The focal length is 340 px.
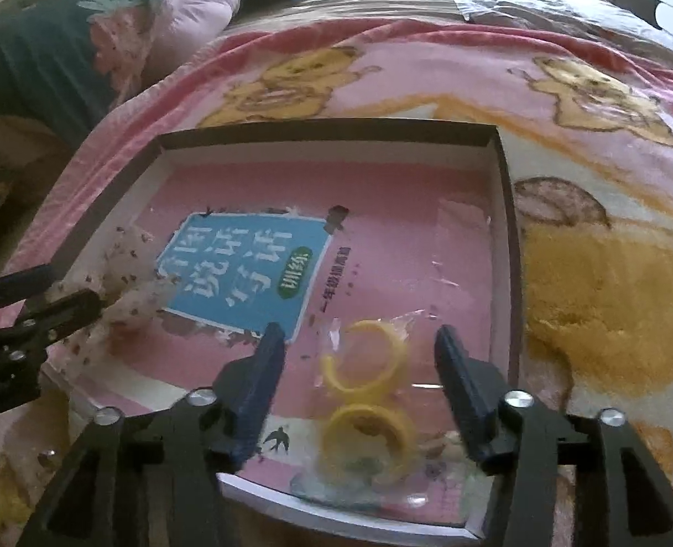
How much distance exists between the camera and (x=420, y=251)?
183mm

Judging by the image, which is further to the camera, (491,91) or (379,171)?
(491,91)

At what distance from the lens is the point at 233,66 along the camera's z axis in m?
0.44

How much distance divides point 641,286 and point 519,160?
5.08 inches

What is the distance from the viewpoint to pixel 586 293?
0.15 m

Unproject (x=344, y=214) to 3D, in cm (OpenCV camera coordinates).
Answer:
(0.5, -3.7, 21.1)

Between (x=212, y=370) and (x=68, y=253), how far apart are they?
0.17 meters

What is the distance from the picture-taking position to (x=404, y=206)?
8.10 inches

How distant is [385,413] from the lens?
5.18 inches

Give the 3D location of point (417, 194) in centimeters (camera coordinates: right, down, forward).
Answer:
(5.2, -5.0, 20.9)

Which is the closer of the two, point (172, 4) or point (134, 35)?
point (134, 35)

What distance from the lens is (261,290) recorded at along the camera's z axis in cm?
18.5

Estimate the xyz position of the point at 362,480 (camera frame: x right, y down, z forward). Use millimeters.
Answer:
(9, 85, 121)

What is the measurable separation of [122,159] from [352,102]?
0.952ft

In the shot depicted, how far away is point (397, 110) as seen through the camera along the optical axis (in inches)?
11.01

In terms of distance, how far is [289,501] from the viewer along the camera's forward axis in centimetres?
11.6

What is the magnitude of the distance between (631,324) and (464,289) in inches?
3.94

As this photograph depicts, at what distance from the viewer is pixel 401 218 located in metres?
0.20

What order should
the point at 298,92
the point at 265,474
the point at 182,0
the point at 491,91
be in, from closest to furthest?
the point at 265,474 < the point at 491,91 < the point at 298,92 < the point at 182,0

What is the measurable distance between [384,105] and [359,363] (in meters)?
0.24

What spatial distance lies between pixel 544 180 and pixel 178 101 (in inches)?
18.92

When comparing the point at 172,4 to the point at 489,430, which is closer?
the point at 489,430

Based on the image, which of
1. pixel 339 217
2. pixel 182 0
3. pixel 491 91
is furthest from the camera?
pixel 182 0
